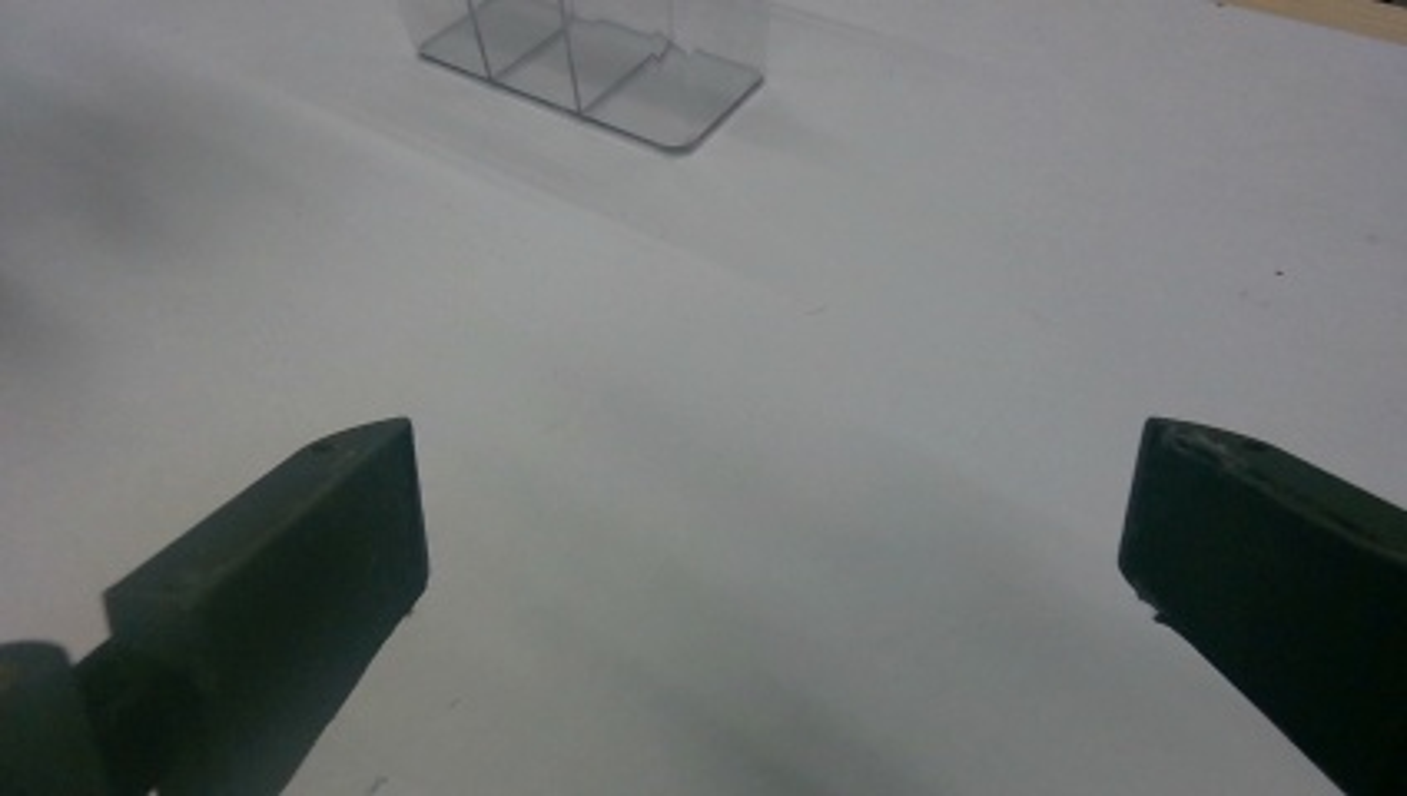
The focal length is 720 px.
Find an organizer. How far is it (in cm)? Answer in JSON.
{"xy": [642, 64], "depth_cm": 23.7}
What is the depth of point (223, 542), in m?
0.06
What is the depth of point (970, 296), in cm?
20.1
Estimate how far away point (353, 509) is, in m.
0.07
